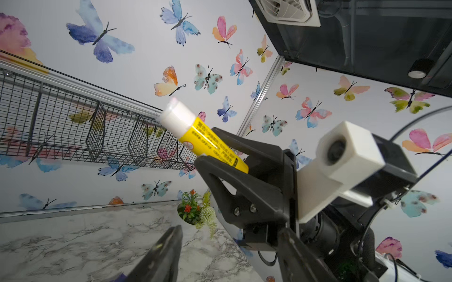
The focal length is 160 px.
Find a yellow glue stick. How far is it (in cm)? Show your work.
Position in the image: (189, 128)
Opposite edges: (193, 152), (213, 132)
Size in pixels = √((213 − 193)² + (152 − 132)²) = 28 px
Real size ≈ 2.1 cm
Depth = focal length × real size / size in pixels = 160 × 2.1 / 28 = 12.0 cm
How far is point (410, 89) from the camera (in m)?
0.566
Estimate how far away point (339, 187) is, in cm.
10.3
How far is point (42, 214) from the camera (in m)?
0.486
